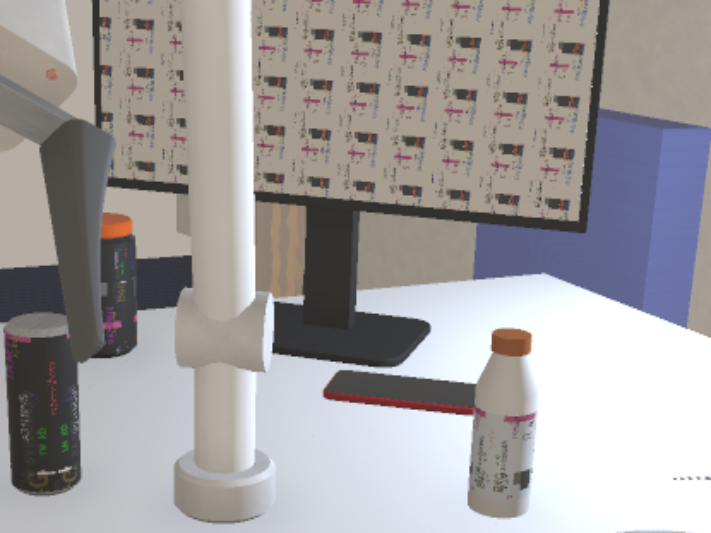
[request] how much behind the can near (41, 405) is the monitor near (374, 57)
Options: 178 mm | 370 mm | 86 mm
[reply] 370 mm
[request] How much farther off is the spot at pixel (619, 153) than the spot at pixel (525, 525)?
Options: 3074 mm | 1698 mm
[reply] 1698 mm
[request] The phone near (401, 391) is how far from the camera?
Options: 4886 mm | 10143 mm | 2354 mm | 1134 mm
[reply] 1134 mm
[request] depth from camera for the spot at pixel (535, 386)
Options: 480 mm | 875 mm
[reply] 875 mm
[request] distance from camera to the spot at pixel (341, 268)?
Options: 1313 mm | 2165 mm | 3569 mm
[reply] 1313 mm
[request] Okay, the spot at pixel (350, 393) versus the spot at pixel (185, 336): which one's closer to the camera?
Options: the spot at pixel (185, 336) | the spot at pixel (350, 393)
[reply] the spot at pixel (185, 336)
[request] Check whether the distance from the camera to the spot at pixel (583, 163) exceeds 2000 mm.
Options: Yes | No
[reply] No
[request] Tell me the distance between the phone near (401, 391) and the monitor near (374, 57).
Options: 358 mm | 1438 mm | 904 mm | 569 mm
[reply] 358 mm
